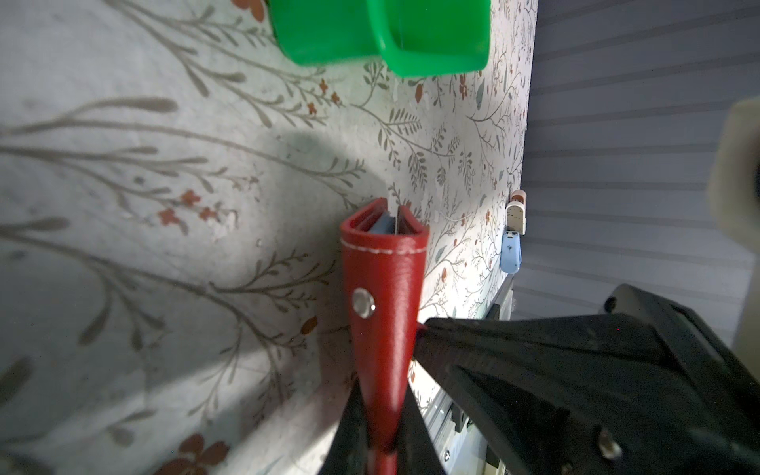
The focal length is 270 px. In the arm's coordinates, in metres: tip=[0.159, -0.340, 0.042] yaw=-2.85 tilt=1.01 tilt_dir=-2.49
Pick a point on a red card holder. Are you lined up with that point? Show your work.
Red card holder: pixel (384, 259)
Spot straight below the gripper: (318, 363)
Offset right in the picture ≈ -0.019 m, ignoring height (the point only appears right of the landing spot because of the viewpoint)
Offset up in the picture ≈ 0.051 m
Picture right, in the arm's axes = (cos(yaw), sin(yaw)) = (cos(-2.85), sin(-2.85)) = (-0.958, -0.287)
Picture up, in the arm's axes = (-sin(yaw), cos(yaw)) = (0.287, -0.958)
Move = offset right × picture right + offset up × picture up = -0.019 × (-0.958, -0.287) + 0.051 × (0.287, -0.958) = (0.033, -0.043) m
New position = tip + move = (0.159, -0.340) + (0.033, -0.043) = (0.192, -0.383) m
Length of the move = √(0.033² + (-0.043)²) = 0.054 m
Lined up (within 0.02 m)? 0.054 ≥ 0.02, so no
